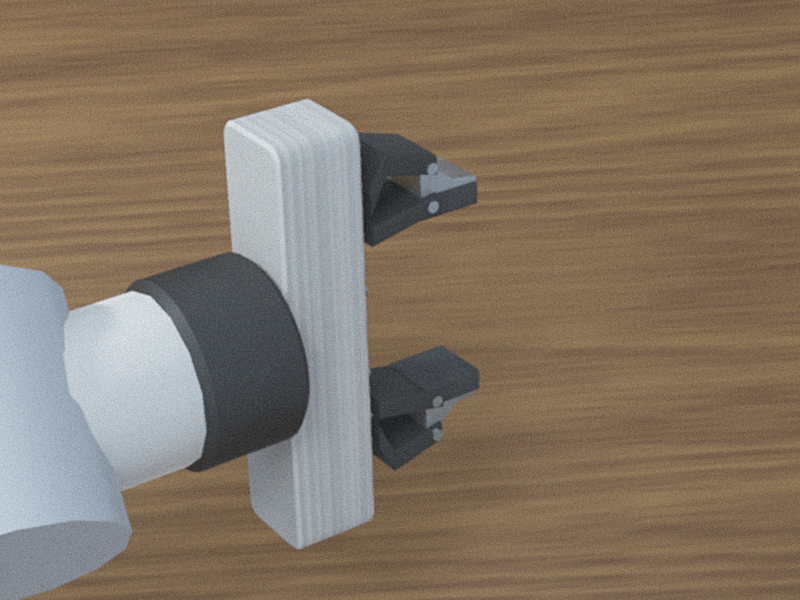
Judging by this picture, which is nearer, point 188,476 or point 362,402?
point 362,402

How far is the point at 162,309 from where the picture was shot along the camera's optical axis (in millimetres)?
693

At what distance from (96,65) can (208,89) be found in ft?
0.18

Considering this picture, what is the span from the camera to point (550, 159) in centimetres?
98.0

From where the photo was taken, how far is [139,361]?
26.66 inches

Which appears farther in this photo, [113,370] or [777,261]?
[777,261]

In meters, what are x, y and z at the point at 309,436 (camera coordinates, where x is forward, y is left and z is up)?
(0.737, 0.033, -0.049)

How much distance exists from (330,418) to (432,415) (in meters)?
0.05

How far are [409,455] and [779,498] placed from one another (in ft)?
0.74

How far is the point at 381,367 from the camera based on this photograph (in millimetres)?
787

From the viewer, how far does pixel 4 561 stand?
65.4 centimetres

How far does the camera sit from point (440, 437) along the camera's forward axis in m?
0.78

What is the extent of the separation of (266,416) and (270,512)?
79mm

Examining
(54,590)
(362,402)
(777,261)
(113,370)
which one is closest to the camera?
(113,370)

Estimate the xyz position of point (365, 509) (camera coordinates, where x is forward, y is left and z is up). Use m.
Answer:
(0.768, 0.013, -0.079)

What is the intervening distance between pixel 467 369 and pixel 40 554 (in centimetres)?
19.6

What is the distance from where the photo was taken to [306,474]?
744mm

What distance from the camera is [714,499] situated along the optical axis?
0.92 m

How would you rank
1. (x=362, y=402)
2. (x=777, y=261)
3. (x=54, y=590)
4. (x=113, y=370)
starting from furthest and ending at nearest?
(x=777, y=261), (x=54, y=590), (x=362, y=402), (x=113, y=370)

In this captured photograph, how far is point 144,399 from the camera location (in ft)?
2.22

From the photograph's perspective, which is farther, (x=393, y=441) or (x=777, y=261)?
(x=777, y=261)

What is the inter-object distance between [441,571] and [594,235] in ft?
0.59

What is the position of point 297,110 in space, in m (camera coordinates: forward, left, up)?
(0.710, 0.036, 0.066)
